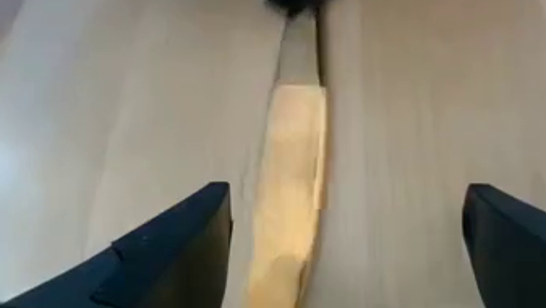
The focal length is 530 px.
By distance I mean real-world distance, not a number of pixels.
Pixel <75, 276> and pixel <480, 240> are 6.9 cm apart.
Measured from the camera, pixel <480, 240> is 9.7 cm away.
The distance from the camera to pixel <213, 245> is 9.2 cm.
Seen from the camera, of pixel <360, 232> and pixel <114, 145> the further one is pixel <114, 145>.
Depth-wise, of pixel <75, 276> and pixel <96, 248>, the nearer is pixel <75, 276>.
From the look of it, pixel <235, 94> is 15.6 cm from the camera.
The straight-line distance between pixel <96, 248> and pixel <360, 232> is 8.3 cm.
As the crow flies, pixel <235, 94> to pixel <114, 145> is 4.8 cm.
